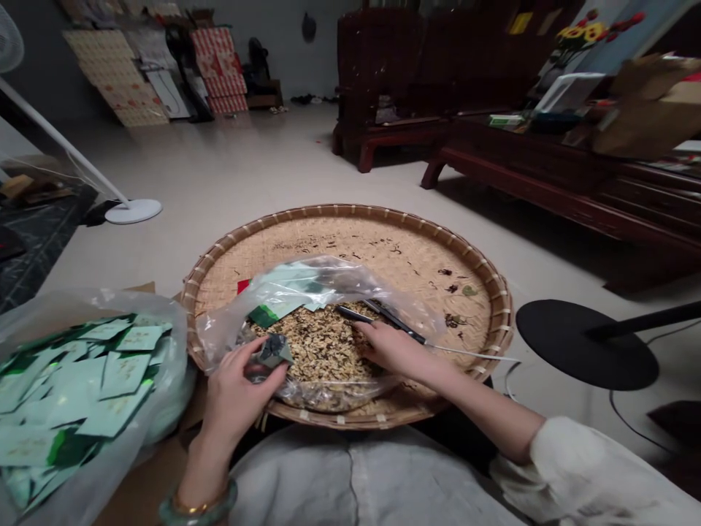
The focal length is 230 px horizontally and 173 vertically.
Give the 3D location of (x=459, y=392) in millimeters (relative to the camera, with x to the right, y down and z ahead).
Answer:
(120, 194, 279)

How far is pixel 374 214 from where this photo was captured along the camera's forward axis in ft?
2.33

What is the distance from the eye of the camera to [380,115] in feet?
5.57

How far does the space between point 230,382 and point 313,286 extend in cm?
25.9

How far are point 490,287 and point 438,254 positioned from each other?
163 millimetres

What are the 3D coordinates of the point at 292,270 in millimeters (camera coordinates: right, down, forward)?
(-124, 20, 463)

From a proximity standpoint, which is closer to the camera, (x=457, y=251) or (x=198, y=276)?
(x=198, y=276)

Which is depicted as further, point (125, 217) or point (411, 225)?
point (125, 217)

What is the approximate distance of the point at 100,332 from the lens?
0.39 metres

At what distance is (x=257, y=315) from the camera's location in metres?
0.41

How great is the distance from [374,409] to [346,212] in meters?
0.63

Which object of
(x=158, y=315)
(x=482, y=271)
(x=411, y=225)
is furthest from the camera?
(x=411, y=225)

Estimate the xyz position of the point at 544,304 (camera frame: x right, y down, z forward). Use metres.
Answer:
(0.832, 0.240, 1.141)

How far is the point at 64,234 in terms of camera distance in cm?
119.5

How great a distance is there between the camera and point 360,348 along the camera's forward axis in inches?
16.53

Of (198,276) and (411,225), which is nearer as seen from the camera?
(198,276)

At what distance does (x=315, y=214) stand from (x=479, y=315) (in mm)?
549

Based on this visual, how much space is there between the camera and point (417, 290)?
1.834ft

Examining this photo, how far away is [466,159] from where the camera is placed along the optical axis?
1505 millimetres

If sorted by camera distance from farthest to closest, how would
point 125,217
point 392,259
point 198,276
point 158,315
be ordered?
point 125,217, point 392,259, point 198,276, point 158,315

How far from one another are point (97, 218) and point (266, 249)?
169.6 cm

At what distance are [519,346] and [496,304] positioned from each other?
2.130 feet

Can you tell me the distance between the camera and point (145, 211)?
4.482 feet
